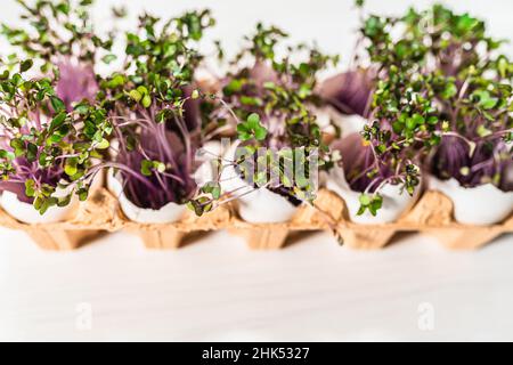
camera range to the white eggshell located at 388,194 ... 43 cm
